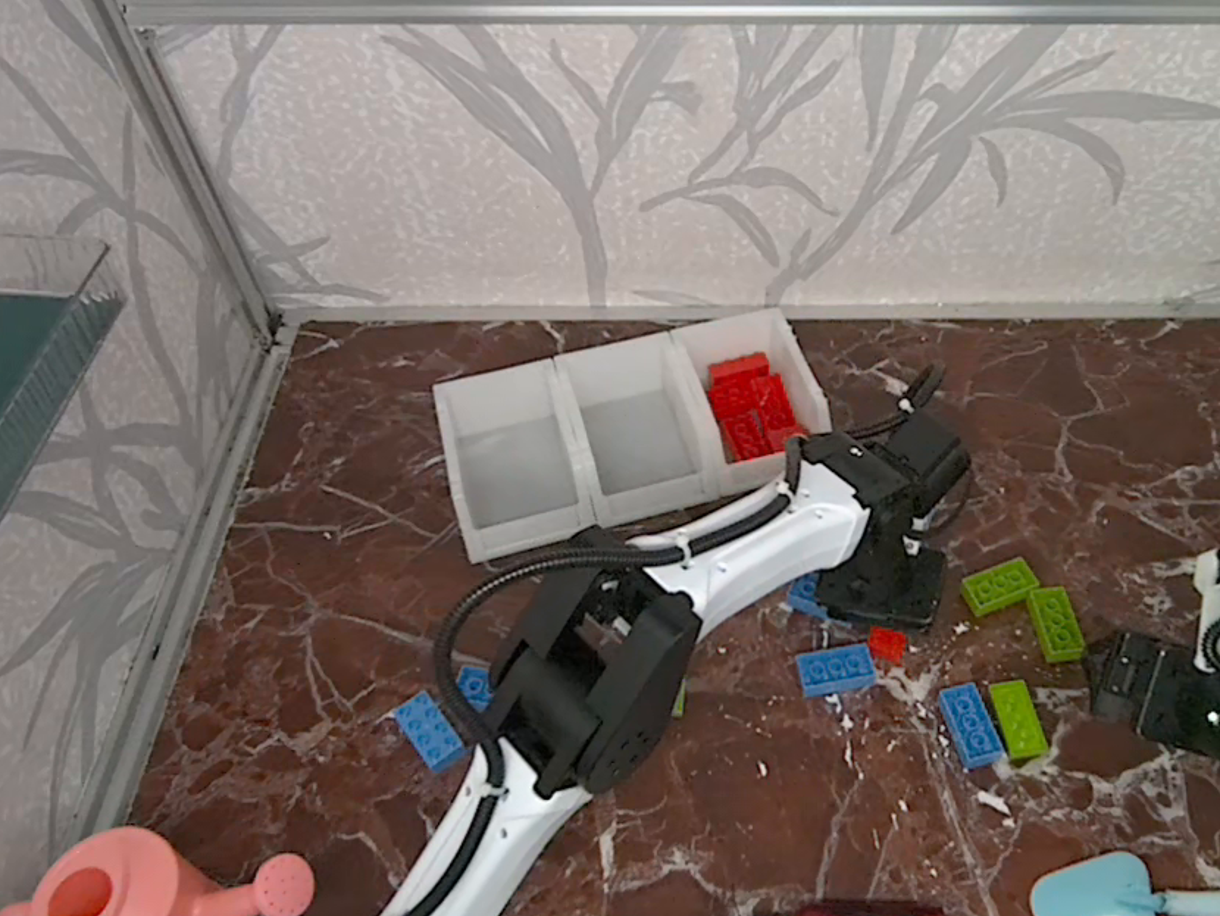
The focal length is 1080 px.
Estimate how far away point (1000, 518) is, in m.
1.060
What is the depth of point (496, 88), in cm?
105.1
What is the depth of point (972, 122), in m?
1.086
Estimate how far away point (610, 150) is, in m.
1.110
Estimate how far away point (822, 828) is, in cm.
86.9
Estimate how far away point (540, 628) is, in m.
0.616
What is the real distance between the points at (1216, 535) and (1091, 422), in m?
0.169
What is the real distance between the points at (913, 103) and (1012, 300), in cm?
30.2
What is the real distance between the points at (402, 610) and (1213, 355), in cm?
89.5
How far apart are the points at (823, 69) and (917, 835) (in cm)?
69.5
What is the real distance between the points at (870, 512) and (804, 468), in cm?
5.3
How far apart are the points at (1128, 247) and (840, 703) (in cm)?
62.8
